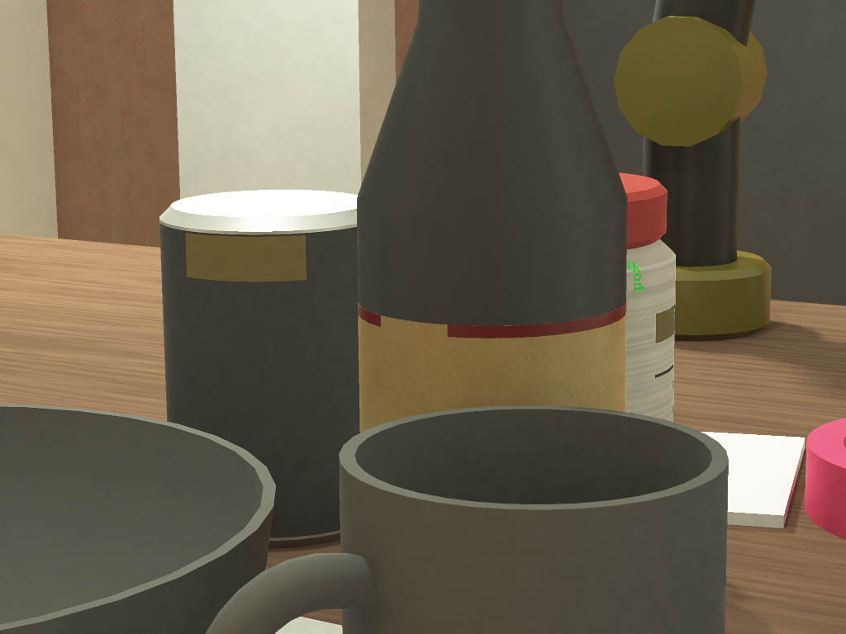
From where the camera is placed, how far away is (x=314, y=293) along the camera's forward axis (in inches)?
23.74

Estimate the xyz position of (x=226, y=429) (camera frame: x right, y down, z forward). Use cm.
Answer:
(-6.3, 3.6, 61.1)

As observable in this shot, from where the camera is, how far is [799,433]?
757 mm

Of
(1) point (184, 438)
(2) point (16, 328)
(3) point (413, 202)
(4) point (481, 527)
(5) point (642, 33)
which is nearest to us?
(4) point (481, 527)

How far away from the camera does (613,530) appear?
0.321 m

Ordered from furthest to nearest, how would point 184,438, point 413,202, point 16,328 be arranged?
point 16,328
point 184,438
point 413,202

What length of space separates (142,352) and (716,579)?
607 millimetres

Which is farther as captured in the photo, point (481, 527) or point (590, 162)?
point (590, 162)

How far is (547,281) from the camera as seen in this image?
0.394m

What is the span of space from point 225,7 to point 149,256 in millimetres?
715

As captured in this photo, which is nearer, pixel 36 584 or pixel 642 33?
pixel 36 584

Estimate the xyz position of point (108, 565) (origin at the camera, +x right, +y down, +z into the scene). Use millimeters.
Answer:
(-84, 67, 507)

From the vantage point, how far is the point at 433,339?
39.8 cm

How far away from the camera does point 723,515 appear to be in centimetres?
34.3

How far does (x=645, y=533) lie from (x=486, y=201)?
0.094m

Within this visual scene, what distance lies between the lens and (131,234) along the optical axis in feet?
14.752

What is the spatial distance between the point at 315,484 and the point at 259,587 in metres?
0.288

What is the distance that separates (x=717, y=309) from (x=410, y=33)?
3.271 meters

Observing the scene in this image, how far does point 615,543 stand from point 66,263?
2.928ft

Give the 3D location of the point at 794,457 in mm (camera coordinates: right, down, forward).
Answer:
(139, 53, 705)

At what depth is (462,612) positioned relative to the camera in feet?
1.066

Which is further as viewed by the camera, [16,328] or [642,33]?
[16,328]

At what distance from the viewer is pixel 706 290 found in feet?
3.025
